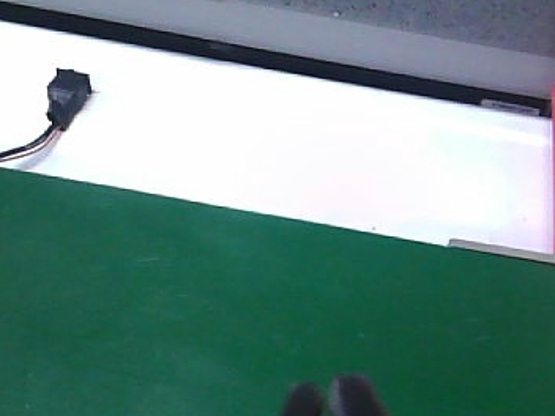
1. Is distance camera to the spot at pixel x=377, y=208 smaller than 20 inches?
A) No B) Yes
B) Yes
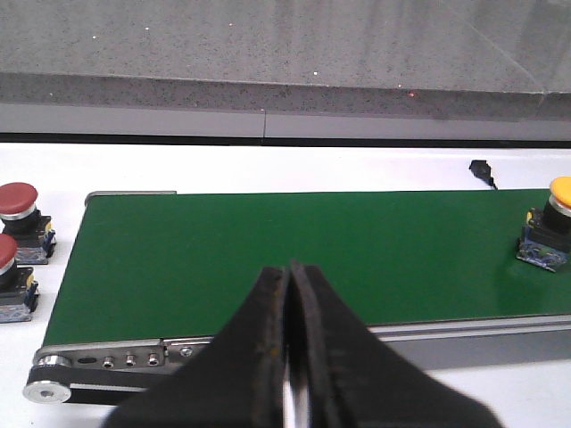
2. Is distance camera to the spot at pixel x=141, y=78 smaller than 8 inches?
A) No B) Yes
A) No
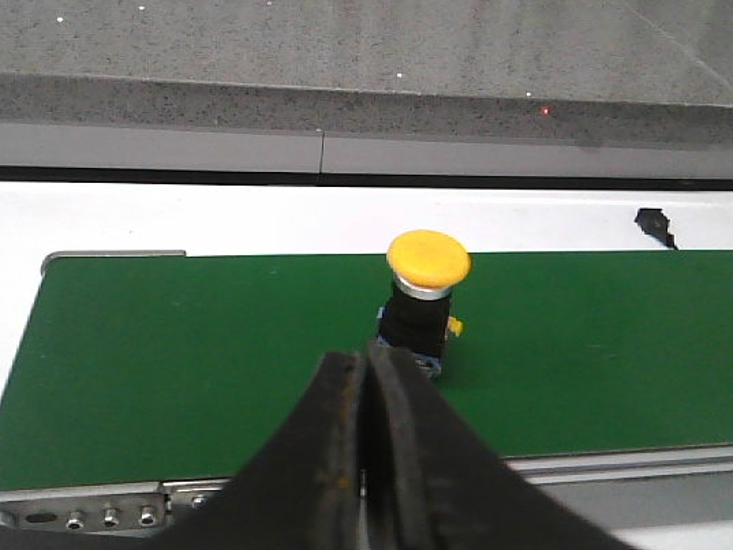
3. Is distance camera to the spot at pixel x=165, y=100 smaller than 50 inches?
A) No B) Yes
B) Yes
